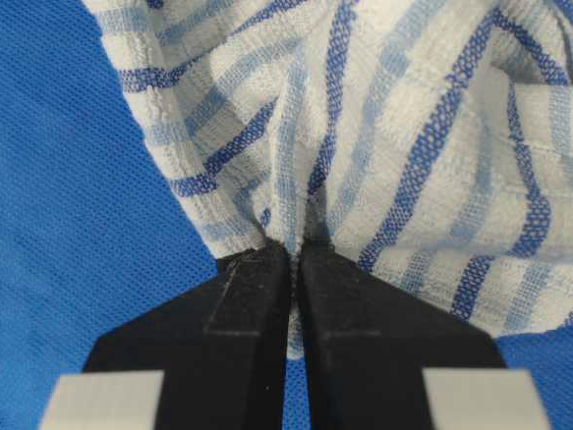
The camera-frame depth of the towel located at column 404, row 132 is 6 inches.
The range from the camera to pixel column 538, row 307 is 6 inches.
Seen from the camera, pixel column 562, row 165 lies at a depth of 6 inches.
